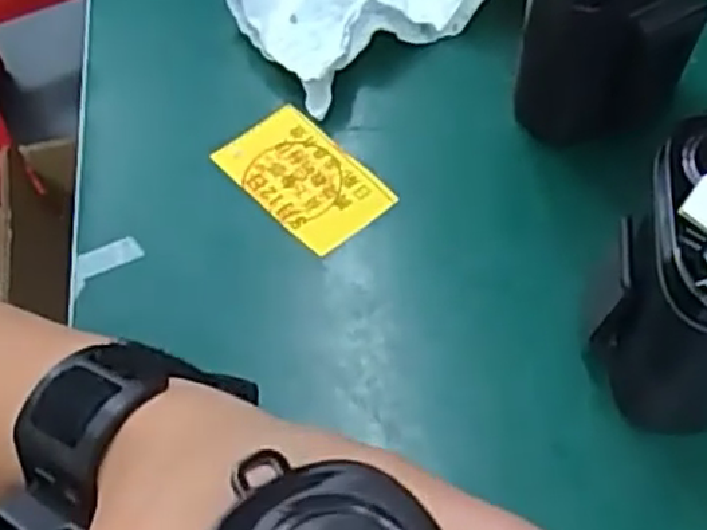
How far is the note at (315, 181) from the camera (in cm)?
36.9
